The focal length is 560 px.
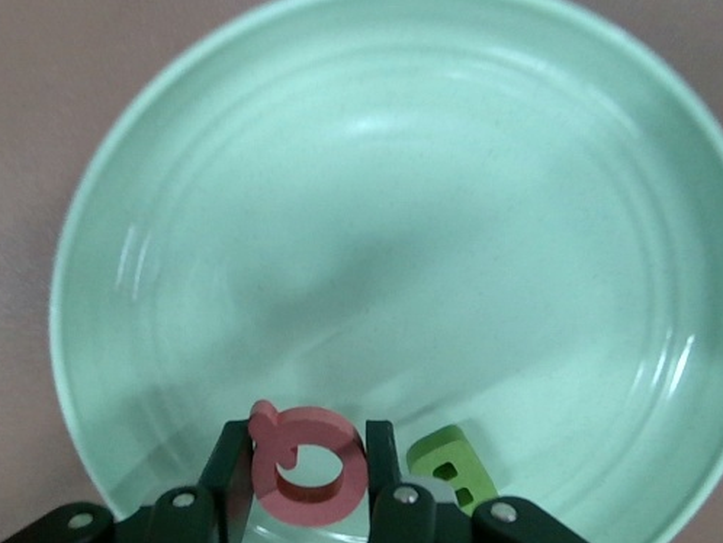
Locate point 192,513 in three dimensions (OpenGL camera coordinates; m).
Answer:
(-0.034, -0.048, -0.113)

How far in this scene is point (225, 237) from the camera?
0.551ft

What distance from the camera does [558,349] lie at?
18.0 cm

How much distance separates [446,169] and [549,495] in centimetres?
11.5

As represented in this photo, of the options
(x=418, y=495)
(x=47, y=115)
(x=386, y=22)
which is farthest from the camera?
(x=47, y=115)

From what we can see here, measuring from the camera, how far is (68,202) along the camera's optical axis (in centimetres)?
16.7

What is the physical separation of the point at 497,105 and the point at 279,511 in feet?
0.419

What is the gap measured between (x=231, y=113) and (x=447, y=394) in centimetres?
10.9

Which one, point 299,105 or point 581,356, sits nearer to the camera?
point 299,105

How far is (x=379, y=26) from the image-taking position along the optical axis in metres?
0.142

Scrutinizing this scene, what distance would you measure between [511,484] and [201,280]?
0.123 m

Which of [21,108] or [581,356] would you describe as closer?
[21,108]

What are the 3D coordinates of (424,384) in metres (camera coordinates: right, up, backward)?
(0.020, -0.036, -0.183)

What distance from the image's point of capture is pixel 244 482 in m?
0.146

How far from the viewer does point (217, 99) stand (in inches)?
5.84

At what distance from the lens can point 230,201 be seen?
0.165 metres

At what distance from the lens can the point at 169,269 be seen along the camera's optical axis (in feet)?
0.554
